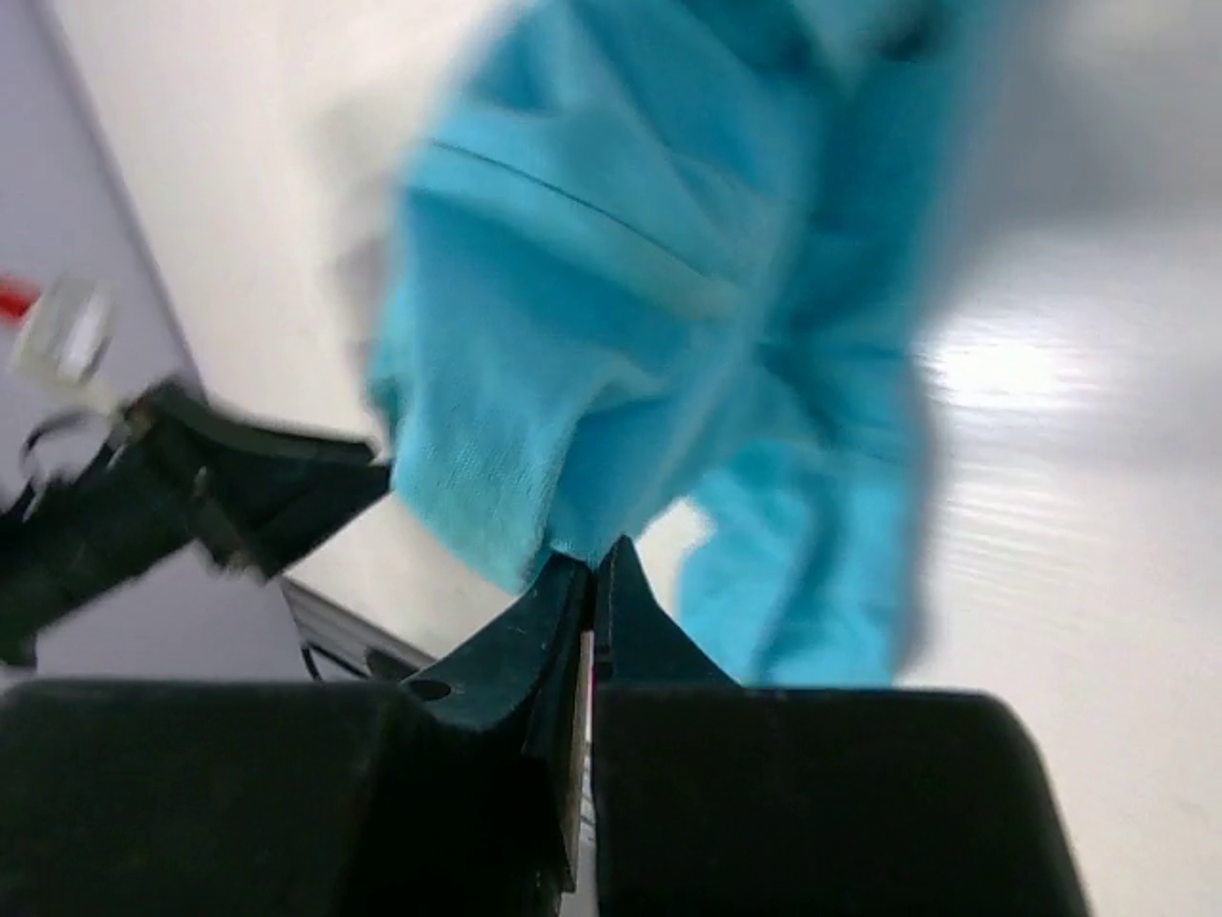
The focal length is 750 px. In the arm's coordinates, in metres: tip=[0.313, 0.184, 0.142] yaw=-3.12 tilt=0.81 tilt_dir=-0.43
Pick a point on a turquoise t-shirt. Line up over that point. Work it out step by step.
Turquoise t-shirt: pixel (611, 287)
Spot straight below the gripper: (886, 362)
Offset right in the picture: about -0.021 m
Offset up in the picture: about 0.041 m
Picture right, in the arm's axes = (cos(yaw), sin(yaw)) = (cos(-3.12), sin(-3.12)) = (-1.000, -0.022)
Picture up, in the arm's axes = (-sin(yaw), cos(yaw)) = (0.022, -1.000)
Move = offset right * picture right + offset up * picture up = -0.021 * (-1.000, -0.022) + 0.041 * (0.022, -1.000) = (0.022, -0.041) m
Target = tip + move = (0.313, 0.184) + (0.022, -0.041) = (0.335, 0.143) m
Length of the move = sqrt(0.022^2 + (-0.041)^2) = 0.047 m
Lined up to begin with (within 0.02 m)? 0.047 >= 0.02, so no
